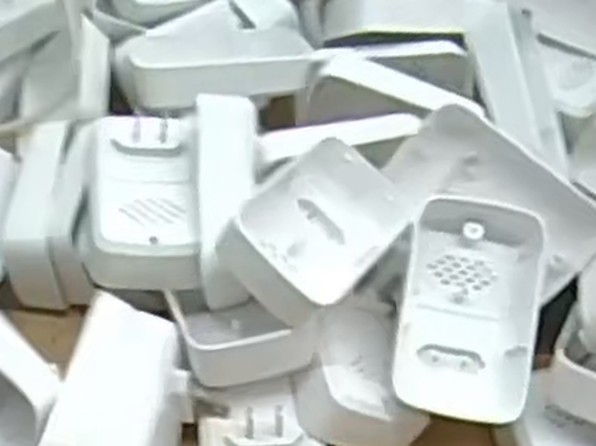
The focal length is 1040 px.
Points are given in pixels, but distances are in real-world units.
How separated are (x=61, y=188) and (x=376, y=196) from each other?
0.15 m

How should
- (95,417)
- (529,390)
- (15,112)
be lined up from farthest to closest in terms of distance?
(15,112), (529,390), (95,417)

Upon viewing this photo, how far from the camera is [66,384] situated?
0.42 meters

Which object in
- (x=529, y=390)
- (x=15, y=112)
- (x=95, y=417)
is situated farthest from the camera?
(x=15, y=112)

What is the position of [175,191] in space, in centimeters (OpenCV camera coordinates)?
(-5.7, -1.5, 48.8)

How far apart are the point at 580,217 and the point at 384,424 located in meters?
0.13

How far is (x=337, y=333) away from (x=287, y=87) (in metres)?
0.16

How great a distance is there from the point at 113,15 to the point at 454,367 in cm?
29.9

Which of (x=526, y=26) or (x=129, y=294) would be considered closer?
(x=129, y=294)

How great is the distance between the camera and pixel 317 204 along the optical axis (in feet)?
1.64

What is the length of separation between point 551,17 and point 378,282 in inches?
9.51

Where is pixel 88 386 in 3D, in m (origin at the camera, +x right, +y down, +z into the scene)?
(-0.087, 0.068, 0.425)

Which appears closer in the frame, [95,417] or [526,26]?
[95,417]

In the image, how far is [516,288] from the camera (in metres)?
0.48

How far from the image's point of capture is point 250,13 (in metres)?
0.62

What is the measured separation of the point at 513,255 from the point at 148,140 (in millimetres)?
176

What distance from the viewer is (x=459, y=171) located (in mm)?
520

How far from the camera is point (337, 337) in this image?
1.544 feet

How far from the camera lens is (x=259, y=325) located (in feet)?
1.58

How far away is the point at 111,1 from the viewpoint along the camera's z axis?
631 millimetres

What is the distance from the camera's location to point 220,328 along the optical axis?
48.1 cm

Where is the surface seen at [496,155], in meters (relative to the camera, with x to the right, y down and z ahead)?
(0.093, -0.031, 0.516)
